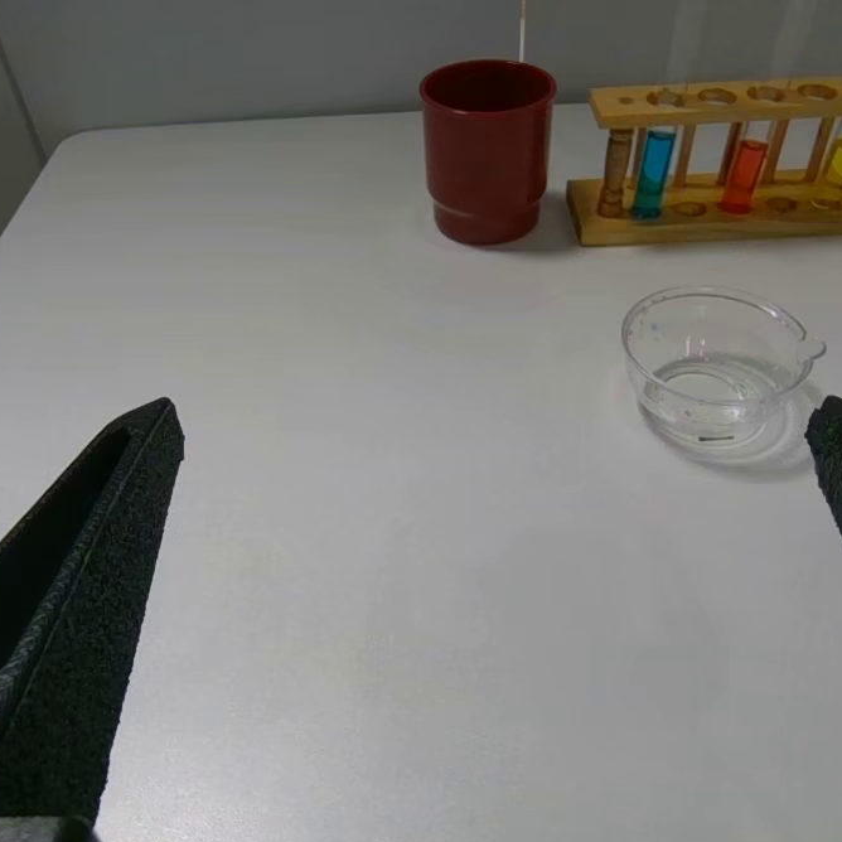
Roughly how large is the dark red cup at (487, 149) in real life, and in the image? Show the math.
Real size ≈ 11.3 cm
Endpoints: (487, 59), (487, 243)
Apparent size = 243 − 59 = 184 px
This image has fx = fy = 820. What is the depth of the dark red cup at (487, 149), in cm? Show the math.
Distance = focal length × real size ÷ apparent size = 820 × 11.3 ÷ 184 = 50.4 cm
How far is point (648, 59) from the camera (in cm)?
65.3
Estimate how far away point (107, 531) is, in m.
0.09
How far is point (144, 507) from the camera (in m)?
0.11
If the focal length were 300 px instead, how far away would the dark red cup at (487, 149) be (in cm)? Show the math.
Distance = focal length × real size ÷ apparent size = 300 × 11.3 ÷ 184 = 18.4 cm
